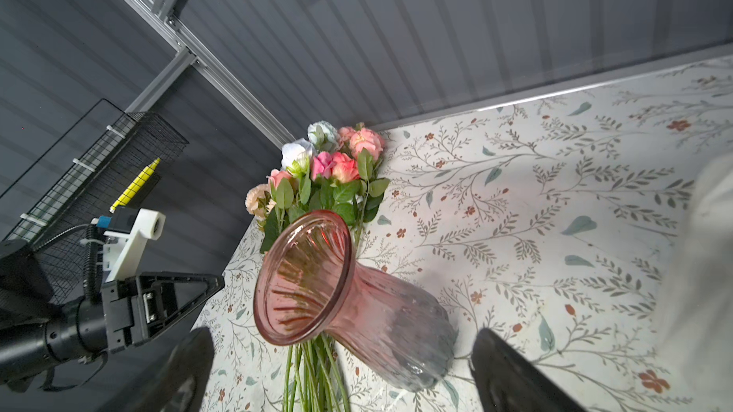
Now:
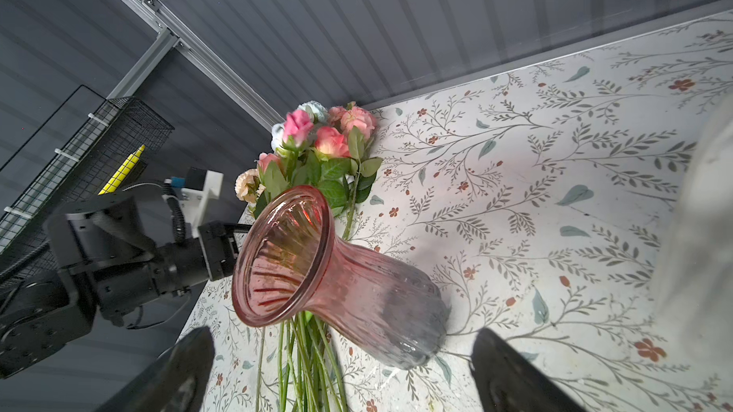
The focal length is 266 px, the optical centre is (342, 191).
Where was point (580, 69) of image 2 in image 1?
[582, 105]
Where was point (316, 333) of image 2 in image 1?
[322, 351]
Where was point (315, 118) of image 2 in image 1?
[325, 138]
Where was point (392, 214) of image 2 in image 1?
[399, 235]
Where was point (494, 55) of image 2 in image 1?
[499, 85]
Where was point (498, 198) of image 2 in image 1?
[504, 224]
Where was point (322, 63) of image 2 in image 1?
[333, 85]
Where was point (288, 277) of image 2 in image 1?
[304, 297]
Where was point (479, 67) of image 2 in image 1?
[485, 96]
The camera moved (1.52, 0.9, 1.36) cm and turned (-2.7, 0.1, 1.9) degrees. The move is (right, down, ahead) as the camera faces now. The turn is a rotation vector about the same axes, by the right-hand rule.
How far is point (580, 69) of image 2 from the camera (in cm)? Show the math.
Same point in image 1: (582, 105)
Lens distortion: small, but non-square pixels can throw off triangulation
Estimated depth ≈ 33.8 cm
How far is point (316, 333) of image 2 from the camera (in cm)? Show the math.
Same point in image 1: (322, 351)
Lens distortion: small, but non-square pixels can throw off triangulation
Estimated depth ≈ 38.3 cm
